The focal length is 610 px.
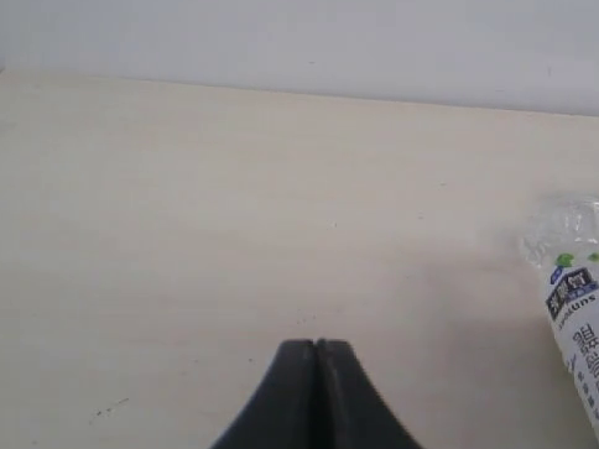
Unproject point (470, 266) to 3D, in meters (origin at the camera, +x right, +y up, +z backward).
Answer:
(0.122, -0.030, -0.433)

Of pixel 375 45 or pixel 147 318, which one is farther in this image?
pixel 375 45

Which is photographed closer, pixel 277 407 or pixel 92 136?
pixel 277 407

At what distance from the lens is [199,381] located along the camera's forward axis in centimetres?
33.9

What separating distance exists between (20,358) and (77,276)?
7.1cm

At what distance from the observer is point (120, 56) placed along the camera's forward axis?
0.658m

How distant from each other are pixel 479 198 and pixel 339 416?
1.474 feet

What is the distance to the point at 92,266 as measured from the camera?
41.3 centimetres

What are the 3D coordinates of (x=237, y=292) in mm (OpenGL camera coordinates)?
(-41, -44, -399)

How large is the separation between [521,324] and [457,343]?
0.049 m

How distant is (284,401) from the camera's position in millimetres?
90

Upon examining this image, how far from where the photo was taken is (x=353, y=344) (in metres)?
0.366

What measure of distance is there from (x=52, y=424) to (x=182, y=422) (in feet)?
0.210

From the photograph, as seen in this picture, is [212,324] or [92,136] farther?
[92,136]

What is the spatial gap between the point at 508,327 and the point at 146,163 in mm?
321

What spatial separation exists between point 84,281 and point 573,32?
0.521 m

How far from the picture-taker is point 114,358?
1.149 feet

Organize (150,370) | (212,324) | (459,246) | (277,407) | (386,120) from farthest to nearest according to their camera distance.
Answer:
(386,120) → (459,246) → (212,324) → (150,370) → (277,407)

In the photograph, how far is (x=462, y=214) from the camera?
48.7 cm

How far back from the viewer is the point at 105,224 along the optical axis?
0.453m

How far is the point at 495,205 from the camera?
0.500 meters

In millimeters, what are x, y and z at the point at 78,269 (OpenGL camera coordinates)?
(-147, -30, -412)

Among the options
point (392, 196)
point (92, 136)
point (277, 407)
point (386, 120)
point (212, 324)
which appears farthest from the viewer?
point (386, 120)
